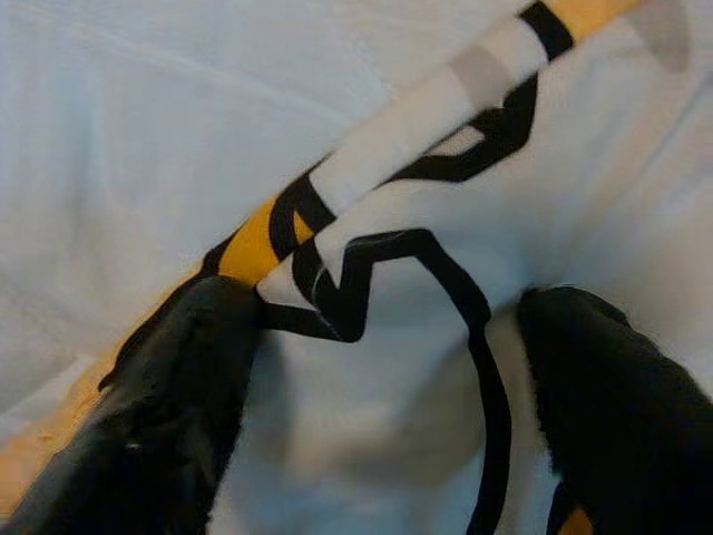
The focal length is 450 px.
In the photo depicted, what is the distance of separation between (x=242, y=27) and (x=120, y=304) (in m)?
0.069

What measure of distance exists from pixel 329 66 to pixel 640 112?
0.063 meters

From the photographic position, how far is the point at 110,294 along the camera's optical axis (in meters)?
0.107

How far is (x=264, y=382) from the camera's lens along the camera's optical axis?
10.1cm

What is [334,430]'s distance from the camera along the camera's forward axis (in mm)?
100

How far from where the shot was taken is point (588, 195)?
3.60 inches

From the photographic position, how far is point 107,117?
0.098 metres

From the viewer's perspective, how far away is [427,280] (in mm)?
92

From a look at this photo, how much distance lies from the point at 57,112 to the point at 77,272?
0.037 metres

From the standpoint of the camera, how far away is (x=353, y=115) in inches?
3.67

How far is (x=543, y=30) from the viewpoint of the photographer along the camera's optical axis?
0.084 metres

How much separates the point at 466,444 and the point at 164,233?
0.086 m

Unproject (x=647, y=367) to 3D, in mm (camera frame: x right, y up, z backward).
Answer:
(45, -16, -69)

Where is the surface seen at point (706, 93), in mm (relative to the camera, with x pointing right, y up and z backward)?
(67, 33, -85)

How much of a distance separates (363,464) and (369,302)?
0.038 metres

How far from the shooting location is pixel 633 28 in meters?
0.083

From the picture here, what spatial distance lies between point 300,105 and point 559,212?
5.9cm

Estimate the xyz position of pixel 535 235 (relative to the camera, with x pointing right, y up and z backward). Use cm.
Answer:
(3.7, 0.6, -9.3)
